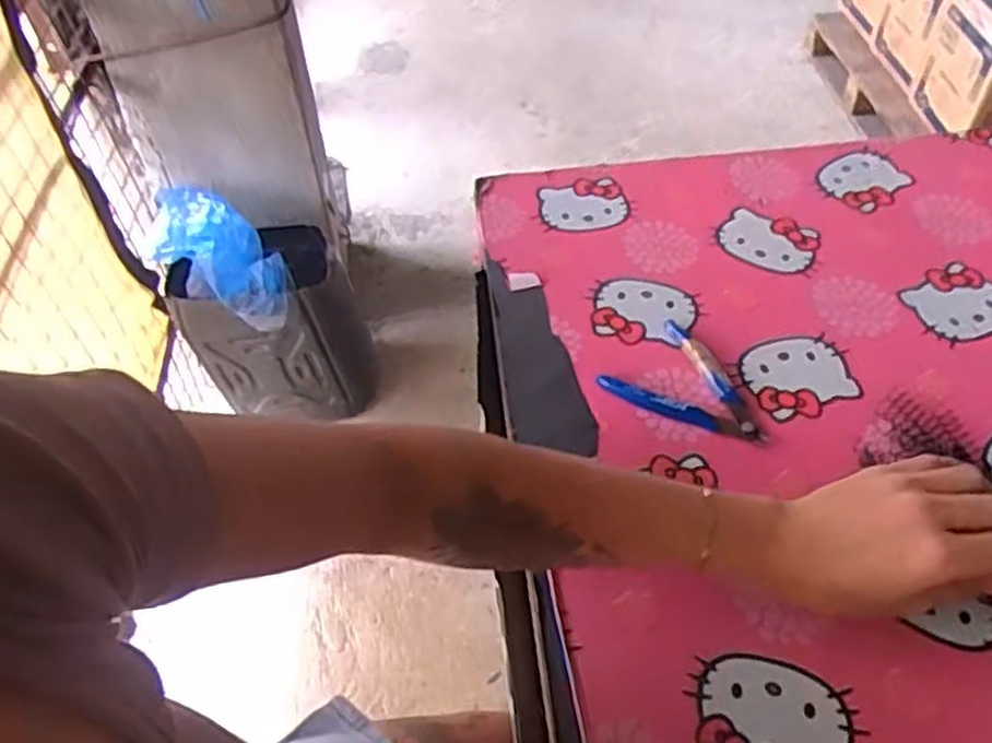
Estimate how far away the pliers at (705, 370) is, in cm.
58.4
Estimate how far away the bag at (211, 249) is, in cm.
140.0
